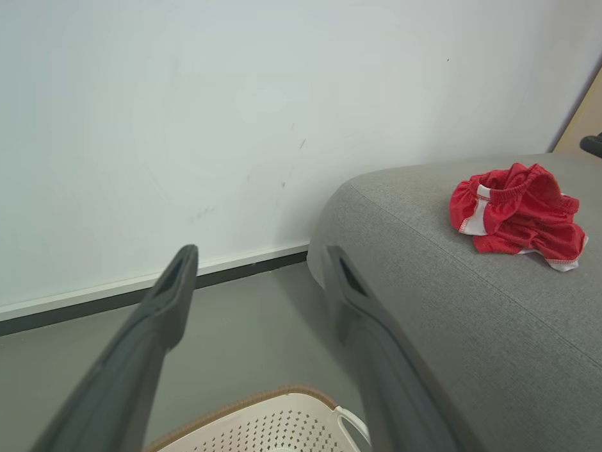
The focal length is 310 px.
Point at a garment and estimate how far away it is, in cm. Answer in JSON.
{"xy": [511, 209], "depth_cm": 39.1}
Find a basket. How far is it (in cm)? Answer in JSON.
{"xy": [284, 425], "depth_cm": 45.6}
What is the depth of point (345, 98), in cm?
63.1
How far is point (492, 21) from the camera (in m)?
0.686
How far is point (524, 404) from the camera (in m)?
0.350
